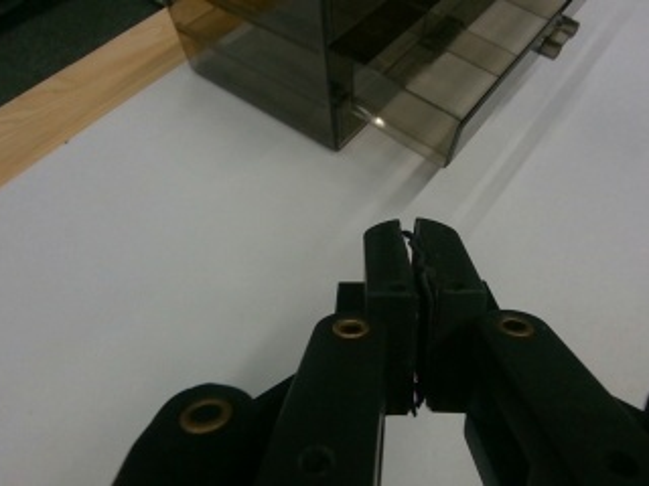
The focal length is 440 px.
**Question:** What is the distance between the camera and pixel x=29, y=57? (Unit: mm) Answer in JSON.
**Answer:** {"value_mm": 1376}

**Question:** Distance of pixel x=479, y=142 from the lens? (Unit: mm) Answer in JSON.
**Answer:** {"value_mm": 266}

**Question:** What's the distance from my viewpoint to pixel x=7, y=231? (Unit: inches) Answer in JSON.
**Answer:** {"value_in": 10.1}

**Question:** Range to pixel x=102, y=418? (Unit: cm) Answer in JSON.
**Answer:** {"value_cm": 20.1}

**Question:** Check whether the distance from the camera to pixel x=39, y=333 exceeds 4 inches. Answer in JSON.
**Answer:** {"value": true}

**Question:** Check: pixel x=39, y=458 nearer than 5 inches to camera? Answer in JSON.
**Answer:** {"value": false}

